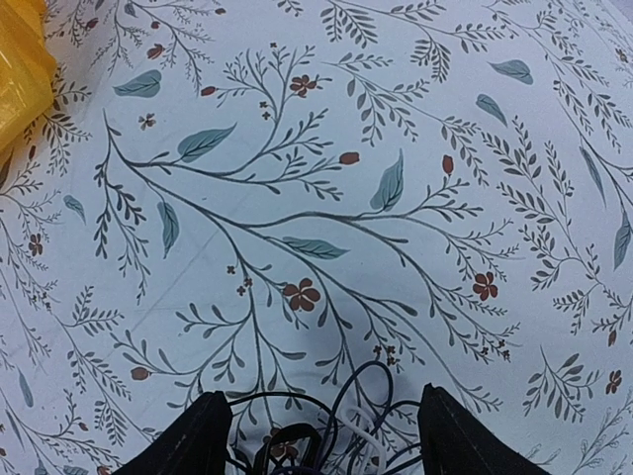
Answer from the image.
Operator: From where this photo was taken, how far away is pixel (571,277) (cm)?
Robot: 15.3 centimetres
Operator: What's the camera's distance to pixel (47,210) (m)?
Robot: 0.156 metres
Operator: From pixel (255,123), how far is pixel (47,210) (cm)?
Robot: 13.6 centimetres
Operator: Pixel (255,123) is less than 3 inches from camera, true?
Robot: no
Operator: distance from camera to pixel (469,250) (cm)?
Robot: 15.4 centimetres
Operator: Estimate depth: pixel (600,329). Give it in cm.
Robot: 14.9 centimetres
